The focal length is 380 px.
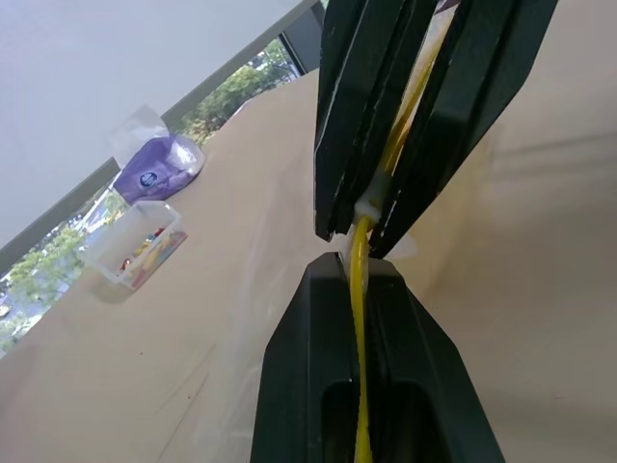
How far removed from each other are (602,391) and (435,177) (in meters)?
0.106

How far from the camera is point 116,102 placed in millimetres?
673

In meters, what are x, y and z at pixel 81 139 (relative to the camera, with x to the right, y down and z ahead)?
(-0.384, -0.157, 0.632)

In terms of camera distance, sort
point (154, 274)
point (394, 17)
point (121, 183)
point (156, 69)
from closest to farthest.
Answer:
point (394, 17), point (154, 274), point (121, 183), point (156, 69)

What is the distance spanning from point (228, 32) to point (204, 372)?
81.3cm

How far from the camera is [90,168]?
64.3 centimetres

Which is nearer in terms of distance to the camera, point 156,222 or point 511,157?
point 511,157

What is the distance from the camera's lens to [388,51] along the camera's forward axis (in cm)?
6.5

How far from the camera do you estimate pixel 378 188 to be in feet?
0.253

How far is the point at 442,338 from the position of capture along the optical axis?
0.065m

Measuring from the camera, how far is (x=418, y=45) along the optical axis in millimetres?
64

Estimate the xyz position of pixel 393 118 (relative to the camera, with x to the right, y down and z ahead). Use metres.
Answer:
(0.015, -0.021, 0.069)

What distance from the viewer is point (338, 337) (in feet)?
0.208

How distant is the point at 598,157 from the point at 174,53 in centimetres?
76.3

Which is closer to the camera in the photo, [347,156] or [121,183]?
[347,156]

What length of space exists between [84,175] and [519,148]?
0.653 metres

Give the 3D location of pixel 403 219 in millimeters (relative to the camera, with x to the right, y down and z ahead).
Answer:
(19, -3, 77)

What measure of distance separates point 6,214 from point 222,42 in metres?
0.536

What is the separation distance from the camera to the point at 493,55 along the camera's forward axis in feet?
0.204

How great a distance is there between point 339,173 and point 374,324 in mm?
30

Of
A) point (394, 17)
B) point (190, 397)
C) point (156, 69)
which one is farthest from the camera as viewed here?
point (156, 69)

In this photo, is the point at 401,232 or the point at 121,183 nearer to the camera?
the point at 401,232

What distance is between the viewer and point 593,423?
11.6cm
